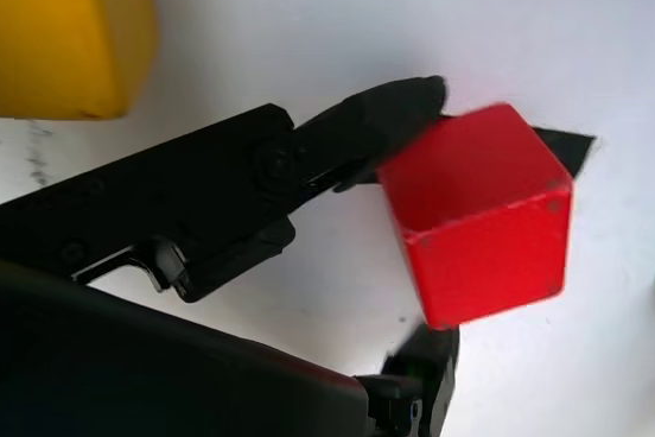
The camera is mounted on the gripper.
**How long do you think the red block is? Give it in centimetres. Digits only.**
6.4

**I'm about to grab the red block. How wide is it? Give it in centimetres. Digits only.**
4.6

